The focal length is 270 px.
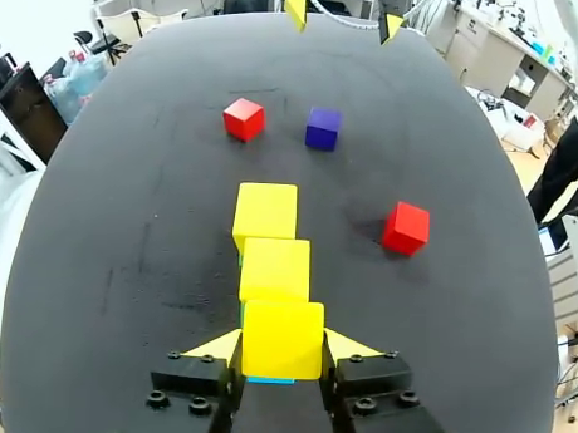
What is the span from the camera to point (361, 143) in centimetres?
28.1

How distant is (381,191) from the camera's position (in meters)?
0.251

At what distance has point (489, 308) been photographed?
0.639ft

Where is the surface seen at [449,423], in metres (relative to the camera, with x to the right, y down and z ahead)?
(0.143, 0.176, 0.144)

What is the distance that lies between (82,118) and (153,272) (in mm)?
315

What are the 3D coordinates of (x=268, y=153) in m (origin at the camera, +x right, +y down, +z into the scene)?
(-0.021, -0.065, 0.266)

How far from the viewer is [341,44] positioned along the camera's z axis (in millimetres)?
407

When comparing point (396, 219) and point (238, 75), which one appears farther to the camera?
point (238, 75)

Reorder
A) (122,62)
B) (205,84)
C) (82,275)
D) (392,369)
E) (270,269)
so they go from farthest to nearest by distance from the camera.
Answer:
(122,62)
(205,84)
(82,275)
(270,269)
(392,369)

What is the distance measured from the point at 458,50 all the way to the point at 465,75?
0.231 m

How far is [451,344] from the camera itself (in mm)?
180

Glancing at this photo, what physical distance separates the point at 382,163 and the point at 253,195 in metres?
0.184

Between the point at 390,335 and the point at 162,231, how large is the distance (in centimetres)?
21.5

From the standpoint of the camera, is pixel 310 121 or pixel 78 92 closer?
pixel 310 121

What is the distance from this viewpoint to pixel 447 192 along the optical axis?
10.10 inches

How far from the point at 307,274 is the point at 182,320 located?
0.414ft

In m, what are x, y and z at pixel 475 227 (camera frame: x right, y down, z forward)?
(0.204, 0.009, 0.237)

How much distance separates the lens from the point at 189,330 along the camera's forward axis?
0.181 m

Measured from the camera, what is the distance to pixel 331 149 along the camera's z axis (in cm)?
26.9

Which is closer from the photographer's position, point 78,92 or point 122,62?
point 122,62

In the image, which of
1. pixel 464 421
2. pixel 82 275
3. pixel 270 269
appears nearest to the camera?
pixel 270 269

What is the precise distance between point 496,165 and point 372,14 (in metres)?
2.621

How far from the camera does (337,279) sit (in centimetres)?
20.7
